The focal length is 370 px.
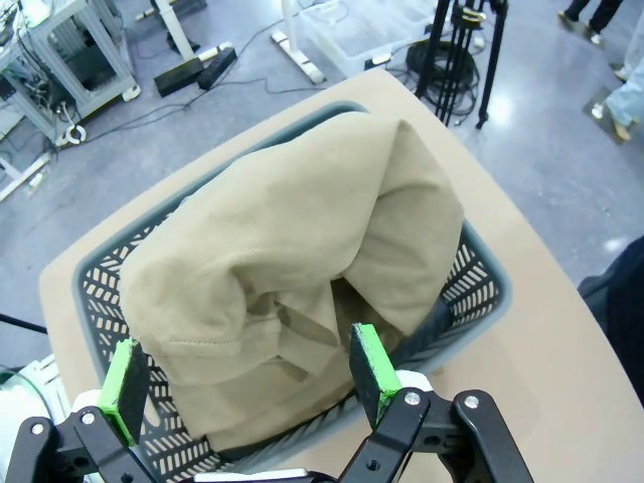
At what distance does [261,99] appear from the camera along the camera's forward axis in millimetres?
1385

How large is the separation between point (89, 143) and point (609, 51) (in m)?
2.814

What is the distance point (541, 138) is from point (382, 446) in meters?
1.590

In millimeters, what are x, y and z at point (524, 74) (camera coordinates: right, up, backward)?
(965, 831, -1436)

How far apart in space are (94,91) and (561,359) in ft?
6.339

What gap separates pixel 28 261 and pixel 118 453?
5.719 ft

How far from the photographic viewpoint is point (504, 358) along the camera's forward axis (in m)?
0.337

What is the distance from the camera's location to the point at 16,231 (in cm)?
132.9

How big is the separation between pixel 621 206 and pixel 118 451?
5.299ft

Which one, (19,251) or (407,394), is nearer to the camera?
(407,394)

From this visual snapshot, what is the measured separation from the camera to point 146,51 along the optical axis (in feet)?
5.465

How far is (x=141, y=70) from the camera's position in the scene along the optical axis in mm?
1598

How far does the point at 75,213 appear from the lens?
131.7 centimetres

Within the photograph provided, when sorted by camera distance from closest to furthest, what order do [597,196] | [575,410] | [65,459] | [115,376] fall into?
[65,459]
[115,376]
[575,410]
[597,196]

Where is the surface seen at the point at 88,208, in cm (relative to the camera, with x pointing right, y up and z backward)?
(-99.6, 16.4, -131.7)

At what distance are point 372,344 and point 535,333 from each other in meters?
0.306

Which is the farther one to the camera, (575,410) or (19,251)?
(19,251)

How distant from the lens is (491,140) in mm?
1335

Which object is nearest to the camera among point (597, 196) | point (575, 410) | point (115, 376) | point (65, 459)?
point (65, 459)

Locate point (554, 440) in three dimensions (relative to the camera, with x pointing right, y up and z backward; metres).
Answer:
(0.233, -0.195, -0.280)

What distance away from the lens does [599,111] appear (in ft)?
4.171

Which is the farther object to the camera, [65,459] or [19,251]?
[19,251]

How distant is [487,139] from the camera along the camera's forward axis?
4.401 ft
